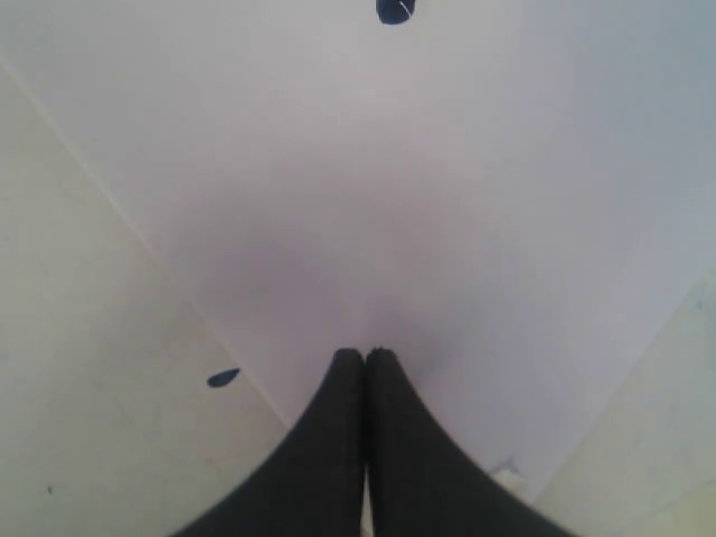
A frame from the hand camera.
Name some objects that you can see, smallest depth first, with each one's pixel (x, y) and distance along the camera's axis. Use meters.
1. small dark oval object: [220, 379]; 0.123 m
2. white paper sheet: [511, 199]; 0.163 m

